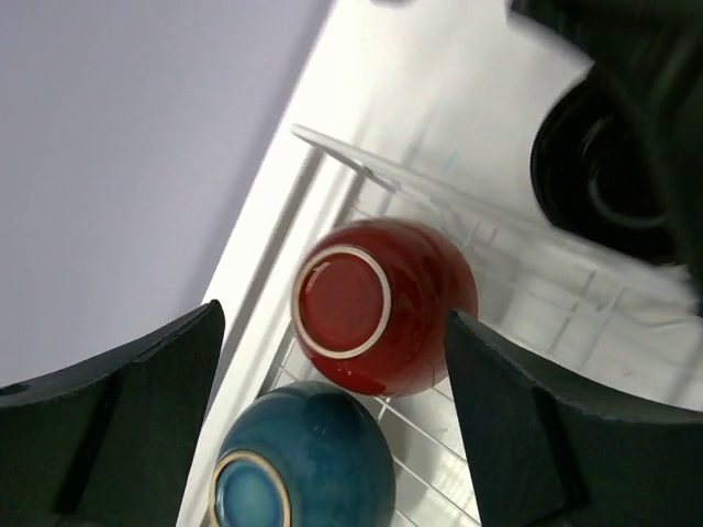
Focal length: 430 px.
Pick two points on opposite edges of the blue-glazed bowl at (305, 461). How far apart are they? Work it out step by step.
Actual size ~ 10.4 cm
Edges: (220, 453), (390, 453)
Size in the image = 390 - 220 = 170 px
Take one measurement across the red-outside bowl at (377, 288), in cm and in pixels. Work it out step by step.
Actual size ~ 10.7 cm
Edges: (341, 386), (421, 224)
Size in the image = sqrt((421 - 341)**2 + (386 - 224)**2) = 181 px
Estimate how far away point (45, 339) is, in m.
0.340
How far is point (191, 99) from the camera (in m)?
0.346
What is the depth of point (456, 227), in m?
0.315
